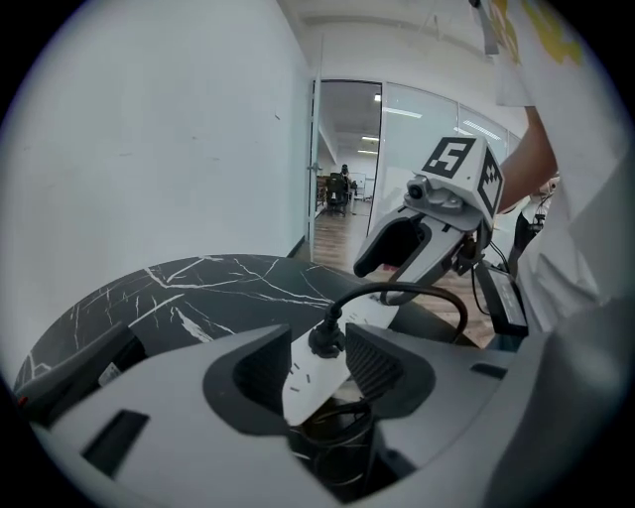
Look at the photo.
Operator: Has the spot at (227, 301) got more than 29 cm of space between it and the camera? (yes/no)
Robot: No.
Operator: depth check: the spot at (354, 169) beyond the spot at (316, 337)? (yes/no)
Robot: Yes.
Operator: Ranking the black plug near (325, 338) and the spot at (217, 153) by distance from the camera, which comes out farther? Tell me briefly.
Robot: It would be the spot at (217, 153).
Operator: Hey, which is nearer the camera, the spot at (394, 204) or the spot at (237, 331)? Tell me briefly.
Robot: Going with the spot at (237, 331).
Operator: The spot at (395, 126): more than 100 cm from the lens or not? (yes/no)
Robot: Yes.
